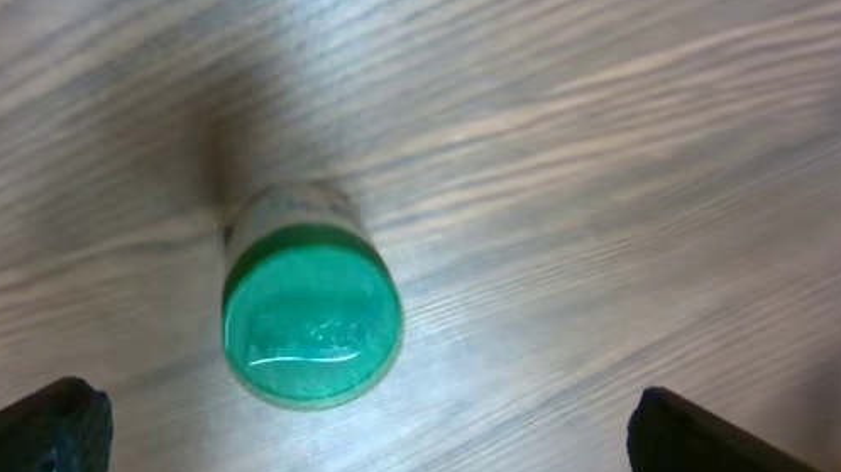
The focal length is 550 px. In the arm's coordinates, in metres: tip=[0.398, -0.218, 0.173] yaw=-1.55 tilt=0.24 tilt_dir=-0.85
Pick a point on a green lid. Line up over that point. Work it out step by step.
Green lid: pixel (313, 308)
Where the gripper would land: (306, 227)
Offset right in the picture ≈ 0.001 m
Offset up in the picture ≈ -0.027 m
Picture right, in the arm's axes = (cos(yaw), sin(yaw)) = (cos(-1.55), sin(-1.55)) = (0.021, -1.000)
Picture up, in the arm's axes = (-sin(yaw), cos(yaw)) = (1.000, 0.021)
Move = offset right · picture right + offset up · picture up = 0.001 · (0.021, -1.000) + (-0.027) · (1.000, 0.021) = (-0.027, -0.002) m
Goal = tip + move = (0.398, -0.218) + (-0.027, -0.002) = (0.371, -0.220) m
Length of the move = √((-0.027)² + (-0.002)²) = 0.027 m
Already lined up (within 0.02 m)? 0.027 ≥ 0.02, so no
